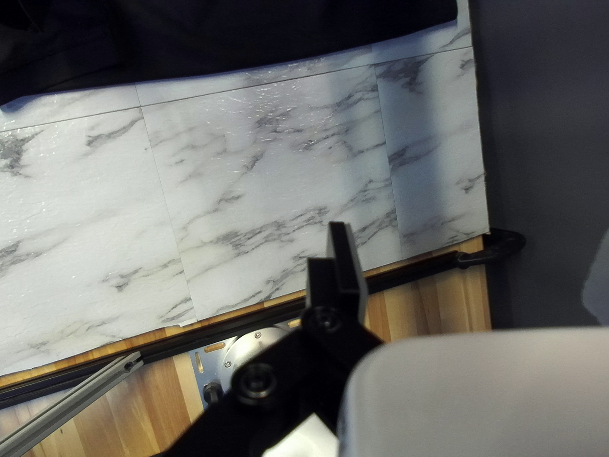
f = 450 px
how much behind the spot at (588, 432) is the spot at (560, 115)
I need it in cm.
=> 52.3 centimetres
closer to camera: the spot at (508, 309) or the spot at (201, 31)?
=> the spot at (201, 31)
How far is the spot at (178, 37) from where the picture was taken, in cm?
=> 50.7 centimetres
